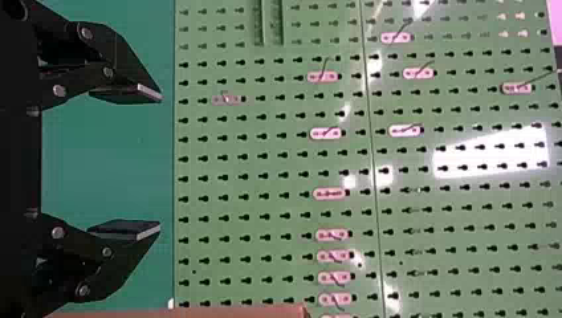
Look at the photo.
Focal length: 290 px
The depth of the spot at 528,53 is 77.0 cm.
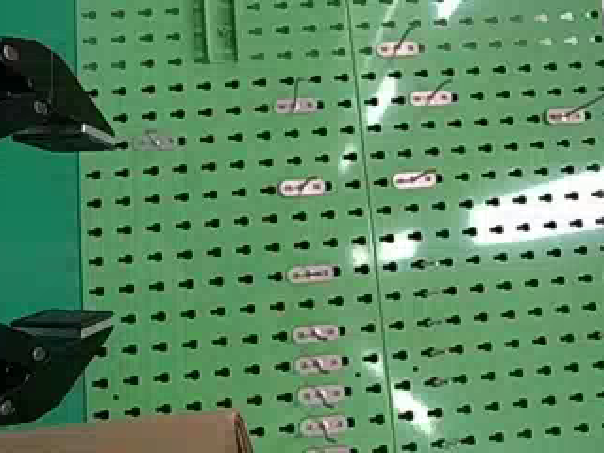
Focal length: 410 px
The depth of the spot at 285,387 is 69.0 cm.
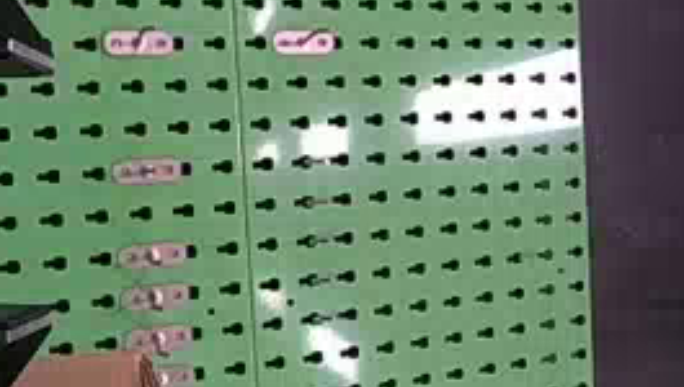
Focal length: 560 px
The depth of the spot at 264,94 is 69.9 cm.
